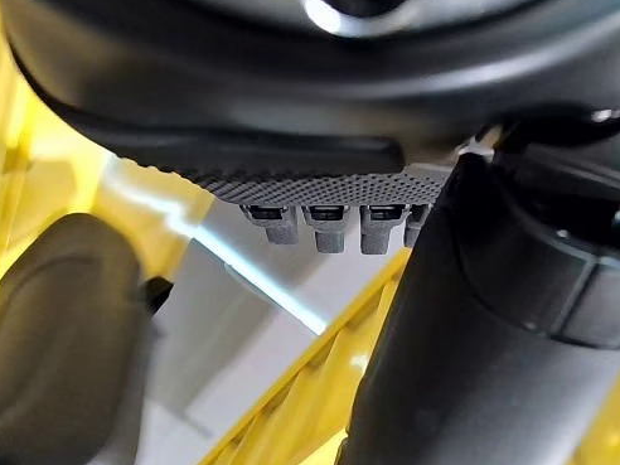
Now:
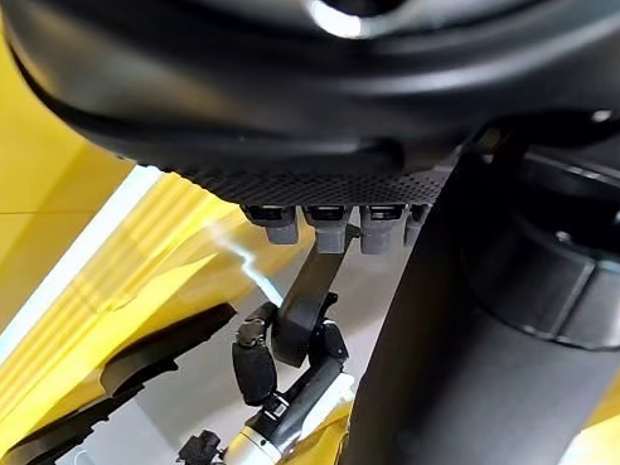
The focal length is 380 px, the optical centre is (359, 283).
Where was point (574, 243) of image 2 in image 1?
on the gripper
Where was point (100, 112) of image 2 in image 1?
on the gripper
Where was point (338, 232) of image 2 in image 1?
on the gripper
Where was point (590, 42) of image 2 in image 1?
on the gripper
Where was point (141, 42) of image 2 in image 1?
on the gripper
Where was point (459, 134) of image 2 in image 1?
on the gripper
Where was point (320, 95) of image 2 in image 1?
on the gripper
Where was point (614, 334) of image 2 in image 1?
on the gripper
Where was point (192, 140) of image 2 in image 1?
on the gripper
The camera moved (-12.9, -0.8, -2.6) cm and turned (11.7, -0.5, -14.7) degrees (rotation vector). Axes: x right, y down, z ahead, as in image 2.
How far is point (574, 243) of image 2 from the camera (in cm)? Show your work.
Same point in image 1: it moves with the camera, so can't triangulate
Depth by eye: about 5.0 cm
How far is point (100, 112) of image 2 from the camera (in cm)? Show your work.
Same point in image 1: it moves with the camera, so can't triangulate
Depth by eye: about 5.5 cm
